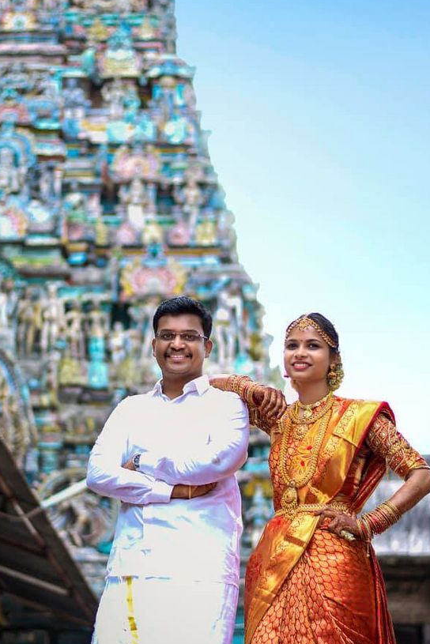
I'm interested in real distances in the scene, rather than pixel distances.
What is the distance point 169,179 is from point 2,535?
14848 millimetres

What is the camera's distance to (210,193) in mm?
25454

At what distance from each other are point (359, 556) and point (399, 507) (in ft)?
0.64

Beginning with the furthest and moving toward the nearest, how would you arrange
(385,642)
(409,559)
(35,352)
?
(35,352) > (409,559) > (385,642)

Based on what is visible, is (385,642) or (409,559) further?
(409,559)

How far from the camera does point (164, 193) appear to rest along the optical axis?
25.7 m

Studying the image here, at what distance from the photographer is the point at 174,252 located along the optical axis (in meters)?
24.8

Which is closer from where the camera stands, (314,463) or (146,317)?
(314,463)

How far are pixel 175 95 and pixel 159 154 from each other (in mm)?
1292

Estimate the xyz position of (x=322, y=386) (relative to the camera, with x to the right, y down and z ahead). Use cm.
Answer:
(33, 20, 460)

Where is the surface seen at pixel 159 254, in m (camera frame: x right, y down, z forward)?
(-0.92, -1.11, 24.59)

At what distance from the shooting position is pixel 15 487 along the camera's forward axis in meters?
9.38

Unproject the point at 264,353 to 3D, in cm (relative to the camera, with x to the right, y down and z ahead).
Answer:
(80, 51, 2394)

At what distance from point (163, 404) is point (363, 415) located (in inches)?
24.8

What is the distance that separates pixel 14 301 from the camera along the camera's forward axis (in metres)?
23.8

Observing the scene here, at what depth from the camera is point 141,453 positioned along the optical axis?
14.8ft

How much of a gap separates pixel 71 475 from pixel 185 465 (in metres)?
18.2

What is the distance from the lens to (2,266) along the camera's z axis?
24.2 meters

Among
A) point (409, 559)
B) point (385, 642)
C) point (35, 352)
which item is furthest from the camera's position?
point (35, 352)

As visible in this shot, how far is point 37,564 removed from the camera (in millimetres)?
12210

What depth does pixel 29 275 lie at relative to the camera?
24.3 metres

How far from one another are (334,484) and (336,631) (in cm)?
46

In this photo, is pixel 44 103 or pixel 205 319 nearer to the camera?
pixel 205 319
